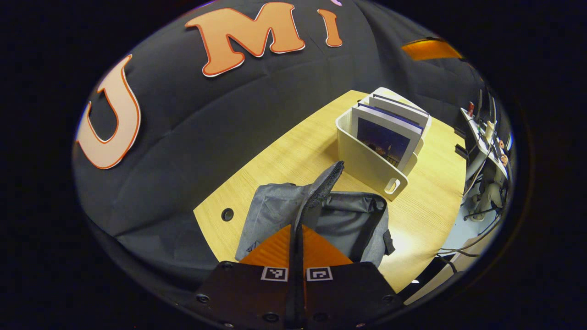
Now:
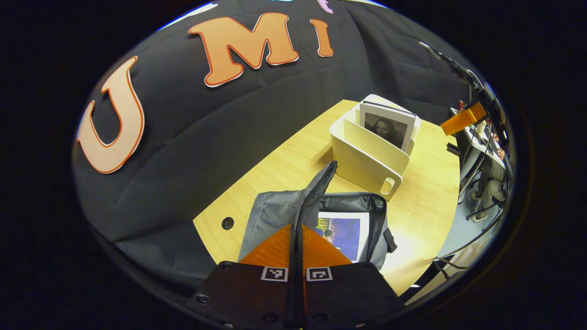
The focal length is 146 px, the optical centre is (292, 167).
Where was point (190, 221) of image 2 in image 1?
[190, 212]
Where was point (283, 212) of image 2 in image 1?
[284, 207]
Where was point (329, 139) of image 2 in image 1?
[334, 130]
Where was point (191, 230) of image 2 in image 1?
[192, 220]
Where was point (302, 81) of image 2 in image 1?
[308, 69]
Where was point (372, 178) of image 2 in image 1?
[376, 175]
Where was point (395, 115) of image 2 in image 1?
[405, 112]
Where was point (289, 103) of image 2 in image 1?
[293, 92]
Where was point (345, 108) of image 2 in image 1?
[353, 99]
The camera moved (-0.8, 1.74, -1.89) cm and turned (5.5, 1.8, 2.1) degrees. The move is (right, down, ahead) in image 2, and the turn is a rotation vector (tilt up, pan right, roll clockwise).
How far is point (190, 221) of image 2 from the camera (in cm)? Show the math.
Match in image 1: (190, 212)
Lens distortion: too large to triangulate
Depth ≈ 47.2 cm
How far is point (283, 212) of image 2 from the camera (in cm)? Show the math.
Match in image 1: (284, 207)
Lens distortion: too large to triangulate
Depth ≈ 39.9 cm
